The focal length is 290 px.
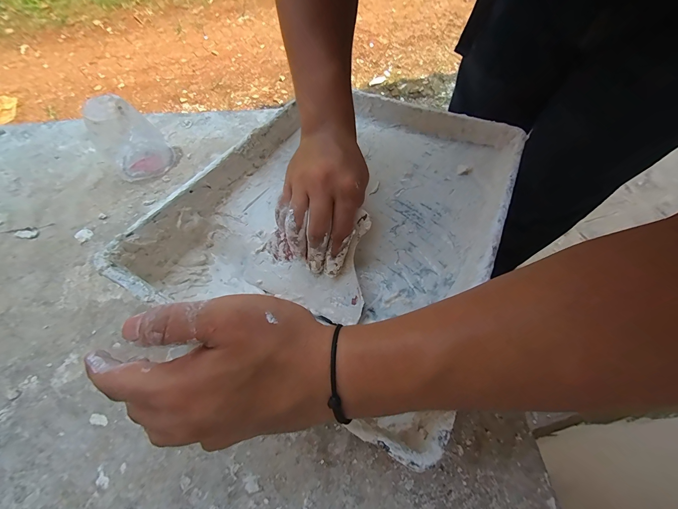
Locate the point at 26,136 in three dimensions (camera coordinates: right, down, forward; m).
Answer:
(-0.441, -0.167, 0.408)

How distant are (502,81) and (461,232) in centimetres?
32.7

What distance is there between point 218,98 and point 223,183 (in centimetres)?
137.8

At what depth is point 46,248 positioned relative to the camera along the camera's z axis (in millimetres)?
325

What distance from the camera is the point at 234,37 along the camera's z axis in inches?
64.82

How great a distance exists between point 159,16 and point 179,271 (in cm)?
219.0

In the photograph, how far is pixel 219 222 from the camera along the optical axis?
1.015 ft

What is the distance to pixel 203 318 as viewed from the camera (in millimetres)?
123

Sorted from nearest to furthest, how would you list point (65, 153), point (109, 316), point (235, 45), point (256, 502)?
point (256, 502)
point (109, 316)
point (65, 153)
point (235, 45)

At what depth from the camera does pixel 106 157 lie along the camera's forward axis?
0.39 m

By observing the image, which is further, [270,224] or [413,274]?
[270,224]

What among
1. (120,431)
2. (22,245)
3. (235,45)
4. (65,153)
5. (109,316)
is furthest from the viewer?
(235,45)

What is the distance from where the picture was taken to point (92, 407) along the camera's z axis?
248mm

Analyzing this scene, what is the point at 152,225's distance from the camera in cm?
25.1

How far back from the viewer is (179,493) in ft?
0.72

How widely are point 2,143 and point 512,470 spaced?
0.70 metres

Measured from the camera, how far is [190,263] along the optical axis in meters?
0.29

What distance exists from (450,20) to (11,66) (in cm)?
243.6

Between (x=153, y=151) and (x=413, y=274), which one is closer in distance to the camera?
(x=413, y=274)

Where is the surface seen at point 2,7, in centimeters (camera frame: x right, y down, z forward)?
(-198.5, -145.6, 170.4)

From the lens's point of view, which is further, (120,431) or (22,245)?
(22,245)

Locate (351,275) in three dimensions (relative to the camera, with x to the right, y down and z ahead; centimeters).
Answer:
(1.2, 1.9, 26.0)

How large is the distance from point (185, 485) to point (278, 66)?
1.75 metres
